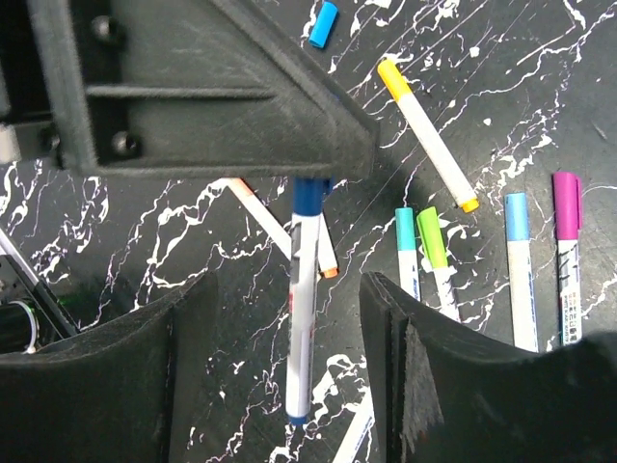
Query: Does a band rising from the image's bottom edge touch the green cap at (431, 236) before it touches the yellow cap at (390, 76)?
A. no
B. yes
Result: B
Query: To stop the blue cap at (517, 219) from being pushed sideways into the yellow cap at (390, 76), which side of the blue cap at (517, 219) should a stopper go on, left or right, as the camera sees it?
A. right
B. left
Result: B
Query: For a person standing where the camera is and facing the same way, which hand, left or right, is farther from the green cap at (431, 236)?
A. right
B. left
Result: B
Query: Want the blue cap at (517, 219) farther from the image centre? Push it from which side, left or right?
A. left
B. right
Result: A
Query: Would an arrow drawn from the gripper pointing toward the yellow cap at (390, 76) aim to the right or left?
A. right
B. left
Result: A
